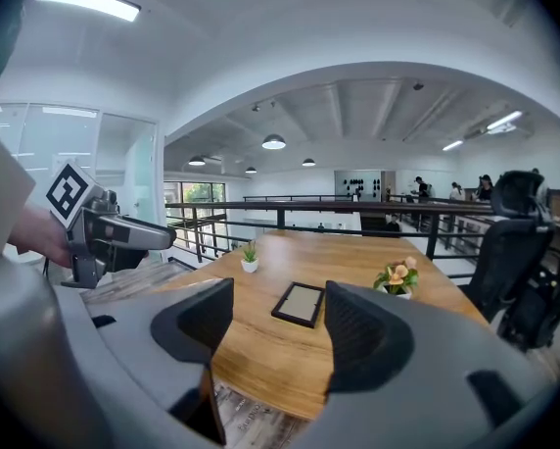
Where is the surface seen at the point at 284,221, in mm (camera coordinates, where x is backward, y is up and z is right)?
(-1336, 31, 40)

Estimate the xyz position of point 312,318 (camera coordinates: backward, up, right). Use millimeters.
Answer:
(-333, -231, 80)

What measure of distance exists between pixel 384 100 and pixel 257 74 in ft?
11.470

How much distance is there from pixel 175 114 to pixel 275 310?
2.873 meters

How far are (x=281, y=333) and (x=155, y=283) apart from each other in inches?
83.58

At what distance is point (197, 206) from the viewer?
5.746 ft

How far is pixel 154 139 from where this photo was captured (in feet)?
5.484

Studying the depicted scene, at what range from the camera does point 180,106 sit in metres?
1.611

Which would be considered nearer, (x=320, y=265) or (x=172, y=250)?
(x=320, y=265)

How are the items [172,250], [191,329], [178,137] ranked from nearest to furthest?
[191,329] < [178,137] < [172,250]

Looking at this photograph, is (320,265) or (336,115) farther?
(336,115)

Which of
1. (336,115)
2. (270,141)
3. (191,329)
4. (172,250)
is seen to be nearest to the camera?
(191,329)

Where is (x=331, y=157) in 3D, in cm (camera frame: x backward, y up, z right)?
(-514.9, 254.7, 198.9)

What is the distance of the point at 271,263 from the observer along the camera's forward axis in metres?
0.644

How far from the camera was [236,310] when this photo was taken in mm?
370

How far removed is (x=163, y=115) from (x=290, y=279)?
2977 mm

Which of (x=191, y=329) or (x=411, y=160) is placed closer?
(x=191, y=329)

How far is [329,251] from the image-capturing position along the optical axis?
74.5 cm

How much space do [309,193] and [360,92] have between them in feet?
12.991

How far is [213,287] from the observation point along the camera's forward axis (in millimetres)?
78

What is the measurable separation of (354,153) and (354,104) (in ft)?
7.232

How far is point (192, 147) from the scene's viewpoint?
4.063 m

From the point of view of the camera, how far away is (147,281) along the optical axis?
1.546 meters
